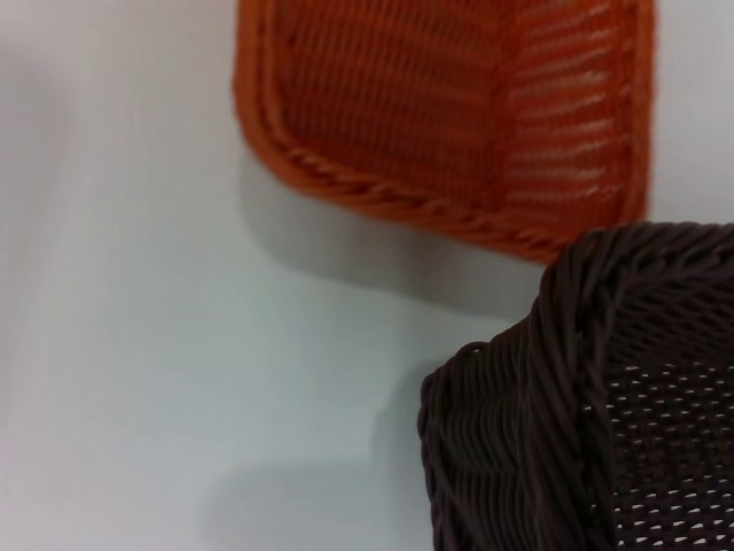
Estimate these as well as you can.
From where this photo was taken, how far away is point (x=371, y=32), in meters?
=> around 0.360 meters
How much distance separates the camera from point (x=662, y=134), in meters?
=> around 0.467 meters
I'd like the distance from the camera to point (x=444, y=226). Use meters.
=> around 0.277 meters
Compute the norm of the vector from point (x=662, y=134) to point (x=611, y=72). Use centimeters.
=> around 13.2 centimeters
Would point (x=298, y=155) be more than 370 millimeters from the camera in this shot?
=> no
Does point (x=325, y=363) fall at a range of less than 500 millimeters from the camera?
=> yes
